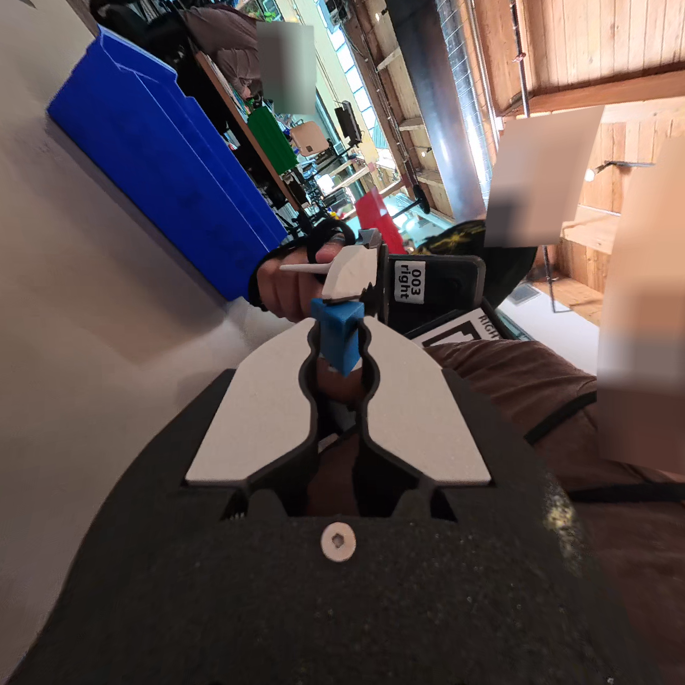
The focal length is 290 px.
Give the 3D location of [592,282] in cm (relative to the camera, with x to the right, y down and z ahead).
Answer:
(335.8, -80.4, 386.7)

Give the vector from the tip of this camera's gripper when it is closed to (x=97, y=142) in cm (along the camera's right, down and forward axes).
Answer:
(-26.4, -20.8, 16.8)

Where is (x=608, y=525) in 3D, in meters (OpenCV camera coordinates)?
(0.230, 0.158, 0.249)

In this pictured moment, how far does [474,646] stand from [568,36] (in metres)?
4.317

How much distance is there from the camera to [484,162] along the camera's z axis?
3485 millimetres

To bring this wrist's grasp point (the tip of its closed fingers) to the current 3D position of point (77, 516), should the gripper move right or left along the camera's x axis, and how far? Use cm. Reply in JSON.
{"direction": "left", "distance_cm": 14.9}

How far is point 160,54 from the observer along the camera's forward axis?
4.814 feet

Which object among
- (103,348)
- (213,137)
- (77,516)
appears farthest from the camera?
(213,137)

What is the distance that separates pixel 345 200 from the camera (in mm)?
4236

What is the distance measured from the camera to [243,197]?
1.731 ft

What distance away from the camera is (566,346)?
3682mm

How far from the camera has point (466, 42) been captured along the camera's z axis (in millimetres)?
2783

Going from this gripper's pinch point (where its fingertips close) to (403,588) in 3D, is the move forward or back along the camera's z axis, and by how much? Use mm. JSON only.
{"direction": "back", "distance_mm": 99}

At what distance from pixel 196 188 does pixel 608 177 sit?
4.208 metres

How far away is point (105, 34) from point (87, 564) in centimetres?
43.4

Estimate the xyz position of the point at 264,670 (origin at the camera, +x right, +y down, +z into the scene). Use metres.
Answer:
(-0.010, 0.042, 0.037)

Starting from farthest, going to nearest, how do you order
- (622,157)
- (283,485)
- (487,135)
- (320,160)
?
(320,160) > (487,135) > (622,157) > (283,485)

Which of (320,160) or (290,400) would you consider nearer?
(290,400)

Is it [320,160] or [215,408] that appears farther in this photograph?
[320,160]

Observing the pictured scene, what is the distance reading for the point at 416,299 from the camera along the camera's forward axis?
26.9 cm

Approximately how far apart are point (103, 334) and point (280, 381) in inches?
8.93

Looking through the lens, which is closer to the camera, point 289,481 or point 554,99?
point 289,481

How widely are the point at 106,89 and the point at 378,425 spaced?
0.422 m

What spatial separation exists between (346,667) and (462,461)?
4.3cm

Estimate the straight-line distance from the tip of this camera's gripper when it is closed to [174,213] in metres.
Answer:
0.336

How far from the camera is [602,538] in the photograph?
0.799ft

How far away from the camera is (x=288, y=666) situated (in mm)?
37
